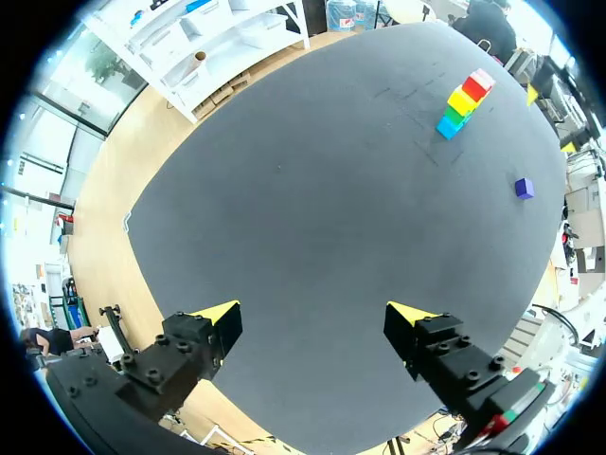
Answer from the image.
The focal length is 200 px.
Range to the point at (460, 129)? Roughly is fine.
That's 24 cm.
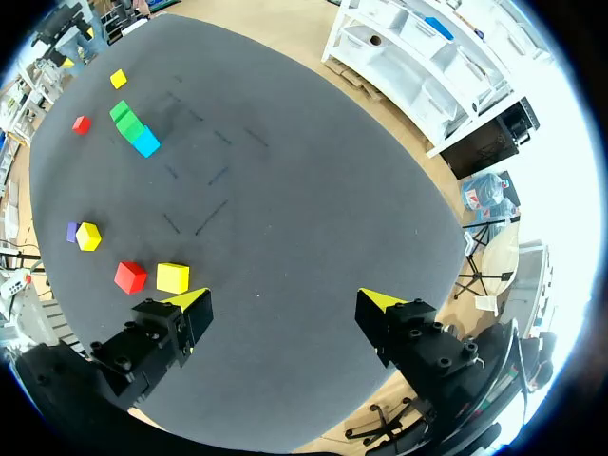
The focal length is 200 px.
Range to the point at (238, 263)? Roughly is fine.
That's 23 cm.
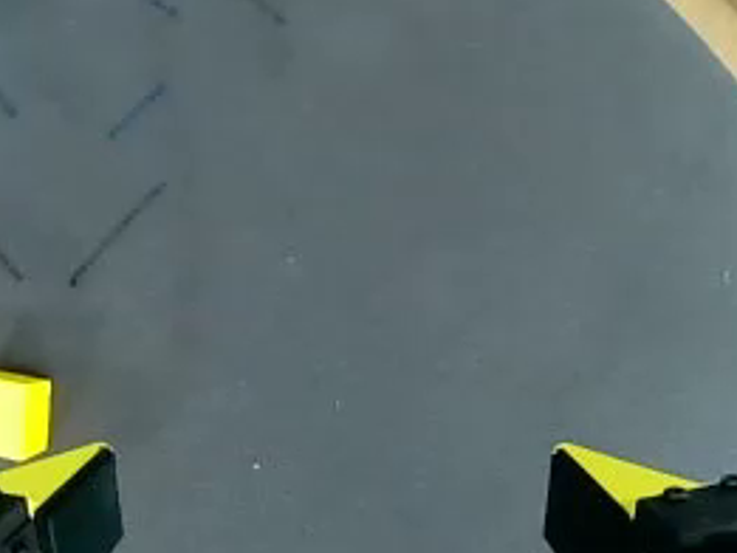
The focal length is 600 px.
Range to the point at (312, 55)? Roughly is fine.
That's 25 cm.
